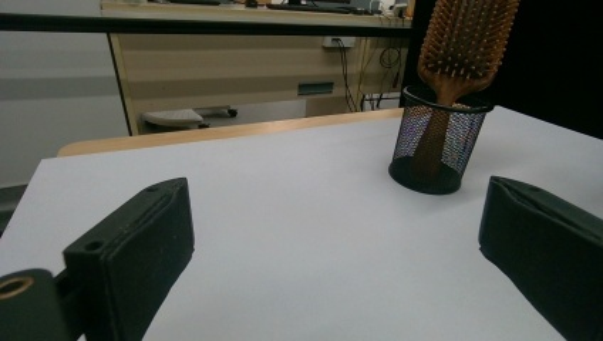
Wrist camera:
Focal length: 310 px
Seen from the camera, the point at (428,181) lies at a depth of 332 millimeters.
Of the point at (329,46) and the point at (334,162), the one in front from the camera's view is the point at (334,162).
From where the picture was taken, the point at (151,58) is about 1244 millimeters away.
